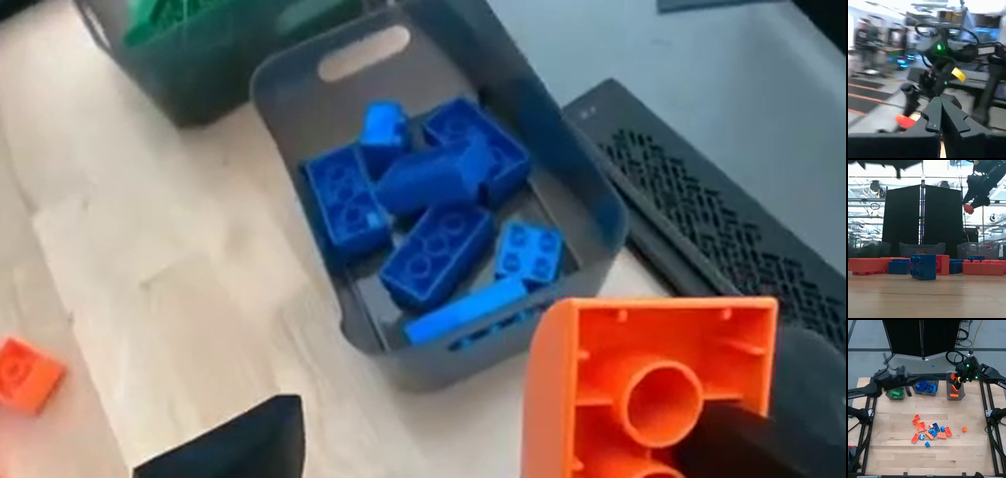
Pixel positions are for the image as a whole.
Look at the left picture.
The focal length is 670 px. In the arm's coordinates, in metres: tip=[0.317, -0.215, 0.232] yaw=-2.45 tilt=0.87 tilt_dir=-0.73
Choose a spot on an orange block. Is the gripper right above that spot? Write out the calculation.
Orange block: pixel (647, 458)
Where the gripper would land: (505, 439)
Error right in the picture ≈ 0.023 m
Error up in the picture ≈ -0.007 m
Picture right, in the arm's axes = (cos(yaw), sin(yaw)) = (cos(-2.45), sin(-2.45)) = (-0.770, -0.638)
Picture up, in the arm's axes = (-sin(yaw), cos(yaw)) = (0.638, -0.770)
Move = error right * picture right + error up * picture up = 0.023 * (-0.770, -0.638) + (-0.007) * (0.638, -0.770) = (-0.022, -0.009) m
Goal = tip + move = (0.317, -0.215) + (-0.022, -0.009) = (0.295, -0.224) m
Length of the move = sqrt((-0.022)^2 + (-0.009)^2) = 0.024 m
Lined up (within 0.02 m)? 0.024 >= 0.02, so no
